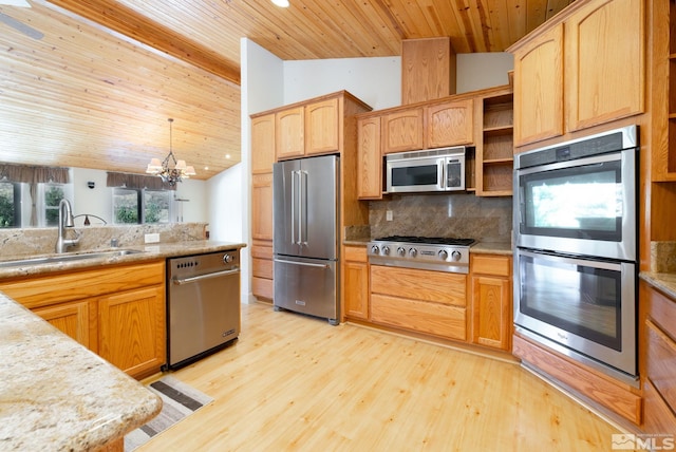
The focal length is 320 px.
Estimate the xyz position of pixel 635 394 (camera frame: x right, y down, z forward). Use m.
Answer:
(1.55, 0.88, 1.69)

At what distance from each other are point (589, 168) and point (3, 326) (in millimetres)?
2599

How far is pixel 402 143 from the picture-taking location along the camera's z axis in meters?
3.25

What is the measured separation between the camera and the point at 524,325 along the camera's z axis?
234 cm

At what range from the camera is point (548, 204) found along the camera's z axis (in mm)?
2123

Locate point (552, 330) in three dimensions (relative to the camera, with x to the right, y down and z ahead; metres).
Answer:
(1.41, 0.68, 2.12)

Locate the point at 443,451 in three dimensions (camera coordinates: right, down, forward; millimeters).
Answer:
(522, 1120, 1604)

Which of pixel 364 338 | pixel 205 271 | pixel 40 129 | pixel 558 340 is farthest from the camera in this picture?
pixel 40 129

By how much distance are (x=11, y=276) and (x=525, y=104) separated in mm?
3260

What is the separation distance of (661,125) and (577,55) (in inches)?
25.6

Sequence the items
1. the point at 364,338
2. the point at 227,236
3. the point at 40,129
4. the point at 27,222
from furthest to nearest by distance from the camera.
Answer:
the point at 227,236 > the point at 27,222 > the point at 40,129 > the point at 364,338

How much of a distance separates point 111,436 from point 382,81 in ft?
13.6

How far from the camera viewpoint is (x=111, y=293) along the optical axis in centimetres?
201

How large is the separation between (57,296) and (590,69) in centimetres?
329

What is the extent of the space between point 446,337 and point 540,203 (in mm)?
1333

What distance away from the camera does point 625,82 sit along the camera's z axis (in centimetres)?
171

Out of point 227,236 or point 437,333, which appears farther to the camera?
point 227,236

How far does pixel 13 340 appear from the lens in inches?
28.8

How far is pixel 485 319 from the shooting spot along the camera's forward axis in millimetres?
2592

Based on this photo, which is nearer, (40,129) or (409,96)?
(409,96)

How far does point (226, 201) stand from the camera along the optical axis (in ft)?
31.2

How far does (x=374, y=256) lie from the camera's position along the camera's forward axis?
10.3 feet

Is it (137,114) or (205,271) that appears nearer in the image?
(205,271)
